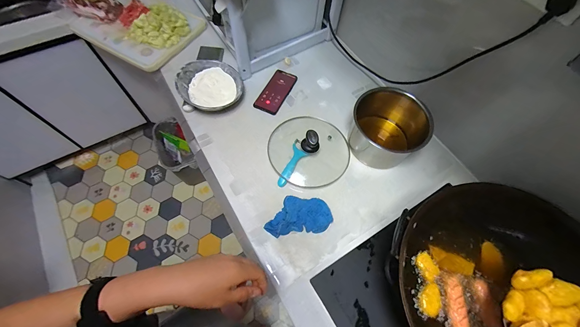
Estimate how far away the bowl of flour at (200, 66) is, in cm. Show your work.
Edges: (175, 86), (244, 86)
True span parallel to the image plane ≈ 20.5 cm
Apparent span = 244 - 175 = 69 px
Focal length ≈ 260 px
Distance from the camera = focal length · true span / apparent span = 260 · 20.5 / 69 = 77.2 cm
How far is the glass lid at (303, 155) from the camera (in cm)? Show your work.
Edges: (267, 152), (350, 152)
True span parallel to the image plane ≈ 22.1 cm
Apparent span = 350 - 267 = 83 px
Distance from the camera = focal length · true span / apparent span = 260 · 22.1 / 83 = 69.2 cm
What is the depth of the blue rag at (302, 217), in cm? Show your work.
Edges: (263, 226), (333, 218)
True span parallel to the image plane ≈ 17.0 cm
Apparent span = √((333 - 263)² + (226 - 218)²) = 70 px
Distance from the camera = focal length · true span / apparent span = 260 · 17.0 / 70 = 63.1 cm
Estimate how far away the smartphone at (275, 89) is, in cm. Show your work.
Edges: (288, 73), (263, 111)
True span parallel to the image plane ≈ 14.1 cm
Apparent span = √((288 - 263)² + (111 - 73)²) = 45 px
Distance from the camera = focal length · true span / apparent span = 260 · 14.1 / 45 = 81.5 cm
